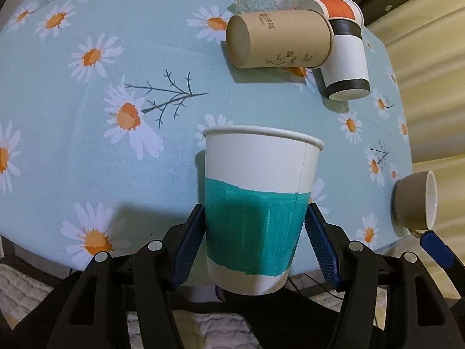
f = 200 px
<question>If the image were flipped top-to-bottom, would the brown cup at pixel (415, 194) lie to the left or right of the teal-banded paper cup at pixel (258, 171)?</question>
<answer>right</answer>
<question>Which side of the image, right or left, is farther from the brown cup at pixel (415, 194)?</question>
<answer>left</answer>
<question>Compared with the plain tan paper cup at pixel (281, 38), does the brown cup at pixel (415, 194) need the focus ring turned more toward minimum focus?</question>
<answer>no</answer>
<question>Suppose a cable pulls the plain tan paper cup at pixel (281, 38) and the brown cup at pixel (415, 194) toward the lens at the same speed. Does the plain tan paper cup at pixel (281, 38) arrive first?</question>
<answer>yes</answer>
